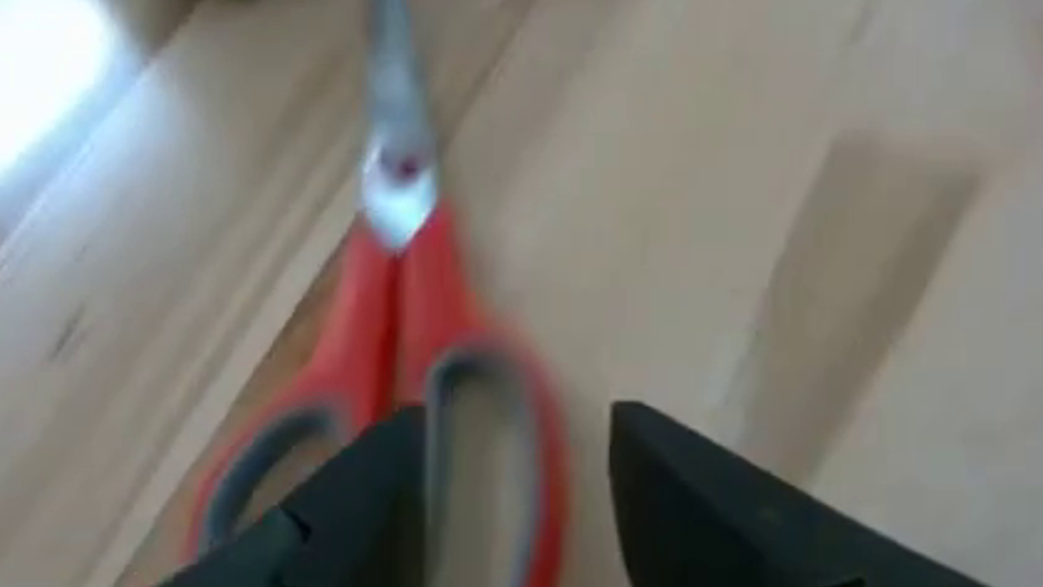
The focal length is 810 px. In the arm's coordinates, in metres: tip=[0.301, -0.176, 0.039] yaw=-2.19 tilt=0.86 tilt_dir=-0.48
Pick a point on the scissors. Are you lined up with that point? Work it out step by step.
Scissors: at (410, 343)
Spot straight below the gripper: (554, 529)
Offset right in the image: about -0.028 m
Offset up in the image: about 0.040 m
Image right, in the arm's axes = (cos(yaw), sin(yaw)) = (cos(-2.19), sin(-2.19)) = (-0.580, -0.814)
Image up, in the arm's axes = (-sin(yaw), cos(yaw)) = (0.814, -0.580)
Move = offset right * image right + offset up * image up = -0.028 * (-0.580, -0.814) + 0.040 * (0.814, -0.580) = (0.049, 0.000) m
New position = tip + move = (0.301, -0.176) + (0.049, 0.000) = (0.350, -0.176) m
Length of the move = sqrt(0.049^2 + 0.000^2) = 0.049 m
Lined up (within 0.02 m)? 0.049 >= 0.02, so no
